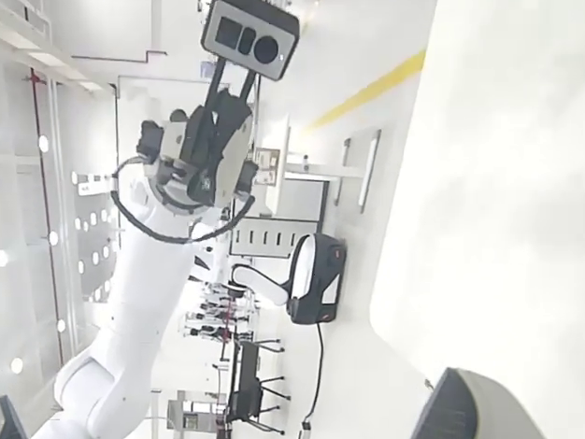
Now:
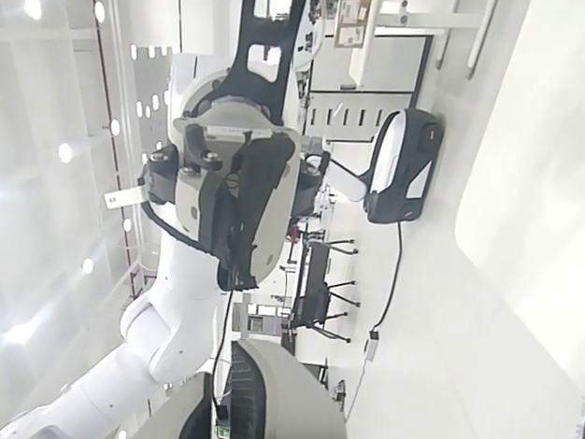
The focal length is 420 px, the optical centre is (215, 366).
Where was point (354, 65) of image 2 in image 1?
[270, 198]
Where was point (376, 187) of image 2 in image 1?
[296, 293]
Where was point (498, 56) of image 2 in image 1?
[378, 199]
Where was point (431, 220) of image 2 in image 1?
[345, 321]
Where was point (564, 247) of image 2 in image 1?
[458, 322]
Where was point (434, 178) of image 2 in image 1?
[343, 288]
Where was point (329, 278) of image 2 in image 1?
[260, 374]
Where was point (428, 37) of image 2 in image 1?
[325, 182]
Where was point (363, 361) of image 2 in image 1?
out of view
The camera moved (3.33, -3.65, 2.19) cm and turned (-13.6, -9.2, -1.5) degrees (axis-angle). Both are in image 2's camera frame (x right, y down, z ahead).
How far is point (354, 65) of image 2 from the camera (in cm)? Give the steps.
Same point in image 1: (270, 198)
Lens distortion: small
With the camera's turn undone = (270, 198) rotated by (13.6, 9.2, 1.5) degrees = (361, 60)
Disparity in x = 361 - 354 = 7 px, too small to triangulate
Depth by eye ~ 249.4 cm
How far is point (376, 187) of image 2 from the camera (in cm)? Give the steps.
Same point in image 1: (296, 293)
Lens distortion: small
With the camera's turn undone = (296, 293) rotated by (13.6, 9.2, 1.5) degrees = (382, 181)
Disparity in x = 382 - 376 = 6 px, too small to triangulate
Depth by eye ~ 276.2 cm
